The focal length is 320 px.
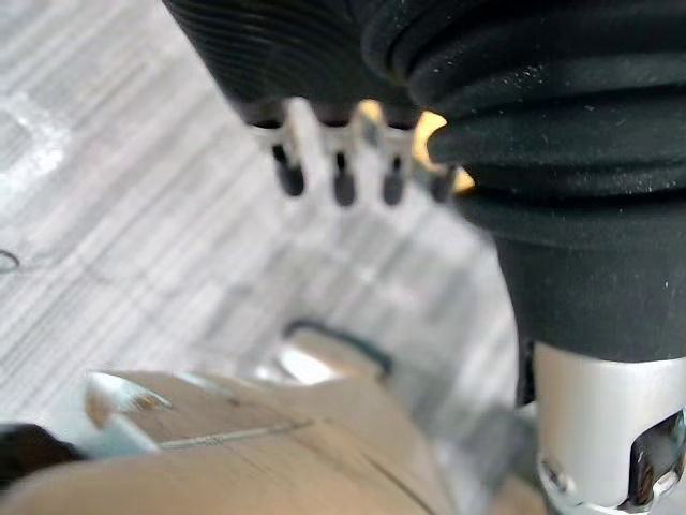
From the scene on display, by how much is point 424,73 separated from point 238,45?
50 mm

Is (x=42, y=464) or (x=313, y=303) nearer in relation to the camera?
(x=42, y=464)

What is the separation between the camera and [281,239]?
22.15 inches

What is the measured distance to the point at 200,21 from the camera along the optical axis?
3.08 inches

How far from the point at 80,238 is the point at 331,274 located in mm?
408

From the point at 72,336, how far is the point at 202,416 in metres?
0.559

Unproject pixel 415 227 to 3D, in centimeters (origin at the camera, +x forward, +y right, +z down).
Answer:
(59.4, 11.7, -7.3)

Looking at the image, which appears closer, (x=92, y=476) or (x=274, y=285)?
(x=92, y=476)

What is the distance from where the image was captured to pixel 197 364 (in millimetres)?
523

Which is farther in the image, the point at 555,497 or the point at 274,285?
the point at 274,285

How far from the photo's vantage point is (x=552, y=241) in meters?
0.066

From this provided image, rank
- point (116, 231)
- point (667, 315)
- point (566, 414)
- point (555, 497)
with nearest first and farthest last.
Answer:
point (667, 315), point (566, 414), point (555, 497), point (116, 231)

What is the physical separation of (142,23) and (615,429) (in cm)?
84.0

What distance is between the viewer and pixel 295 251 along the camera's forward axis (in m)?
0.563

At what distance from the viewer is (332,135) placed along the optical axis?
0.451 ft

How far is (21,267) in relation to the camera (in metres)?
0.509

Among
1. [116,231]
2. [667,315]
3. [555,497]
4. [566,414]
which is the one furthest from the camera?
[116,231]

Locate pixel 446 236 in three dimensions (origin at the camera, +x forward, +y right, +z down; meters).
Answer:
(0.599, 0.175, -0.058)

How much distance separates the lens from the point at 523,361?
99mm

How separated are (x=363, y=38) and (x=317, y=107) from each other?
0.048m

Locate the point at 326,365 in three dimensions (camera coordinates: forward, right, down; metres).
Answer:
(0.545, -0.042, 0.163)

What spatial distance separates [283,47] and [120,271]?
0.572 metres

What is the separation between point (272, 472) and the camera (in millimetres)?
96
